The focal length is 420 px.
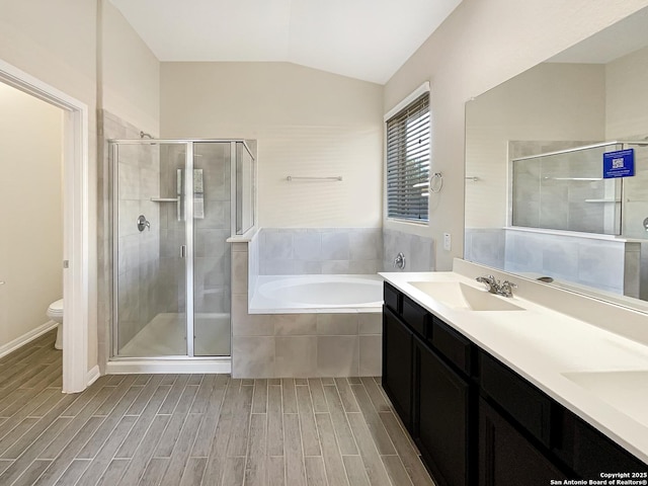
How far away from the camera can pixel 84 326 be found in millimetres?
2957

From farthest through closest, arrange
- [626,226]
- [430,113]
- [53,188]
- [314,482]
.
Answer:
1. [53,188]
2. [430,113]
3. [314,482]
4. [626,226]

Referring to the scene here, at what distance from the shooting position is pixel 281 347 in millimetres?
3174

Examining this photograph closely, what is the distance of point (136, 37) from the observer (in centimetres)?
378

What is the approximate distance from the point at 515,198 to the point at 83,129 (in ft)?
9.22

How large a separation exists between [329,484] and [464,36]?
8.79 feet

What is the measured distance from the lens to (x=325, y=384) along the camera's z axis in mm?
3062

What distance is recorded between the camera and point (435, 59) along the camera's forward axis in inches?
123

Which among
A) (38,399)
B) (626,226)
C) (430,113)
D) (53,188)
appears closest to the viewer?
(626,226)

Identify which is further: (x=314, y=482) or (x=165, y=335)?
(x=165, y=335)

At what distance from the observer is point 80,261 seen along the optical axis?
2.89 m

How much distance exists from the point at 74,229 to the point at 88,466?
1.55 metres

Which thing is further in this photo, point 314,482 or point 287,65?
point 287,65

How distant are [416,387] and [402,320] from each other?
0.38m

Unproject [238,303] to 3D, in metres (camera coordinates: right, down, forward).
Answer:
(-0.65, 0.46, 3.17)

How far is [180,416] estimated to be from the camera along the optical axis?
8.40 ft

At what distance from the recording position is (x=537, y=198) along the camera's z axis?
78.6 inches

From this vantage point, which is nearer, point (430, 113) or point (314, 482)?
point (314, 482)

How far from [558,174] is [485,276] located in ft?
2.46

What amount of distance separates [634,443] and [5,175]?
14.8ft

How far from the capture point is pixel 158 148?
11.0 feet

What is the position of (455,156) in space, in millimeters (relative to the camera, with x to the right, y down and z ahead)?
(892, -589, 2840)

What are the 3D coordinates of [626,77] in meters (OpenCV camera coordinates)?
(1.07, -0.58, 1.48)
